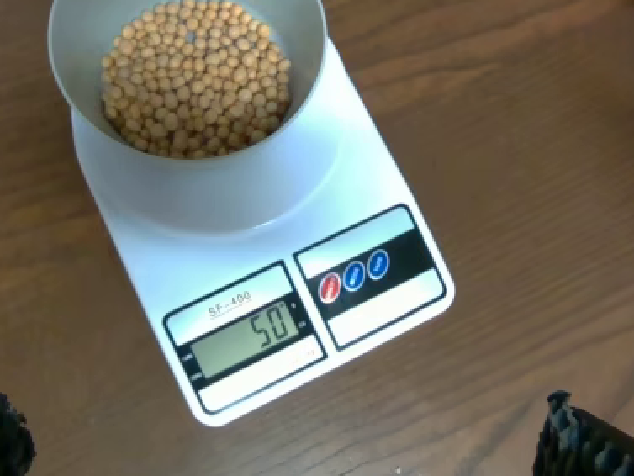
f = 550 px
The segment joining the beans @ [194, 78] and the round buttons @ [353, 278] has a length of 0.130 m.
The distance from the camera to the surface at [527, 281] comes out to 0.321 m.
distance from the scale @ [148, 236] to the display @ [254, 328] is roughly 0.071 m
